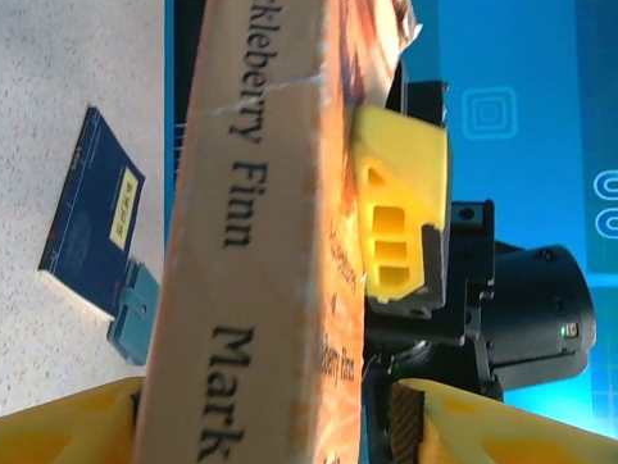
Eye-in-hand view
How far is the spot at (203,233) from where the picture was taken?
About 0.064m.

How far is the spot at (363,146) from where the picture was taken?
About 0.133m.

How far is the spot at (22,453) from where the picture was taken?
About 0.067m.

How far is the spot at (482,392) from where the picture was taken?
About 0.280m.

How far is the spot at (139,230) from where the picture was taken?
About 0.621m.

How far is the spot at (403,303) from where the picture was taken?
About 0.172m.

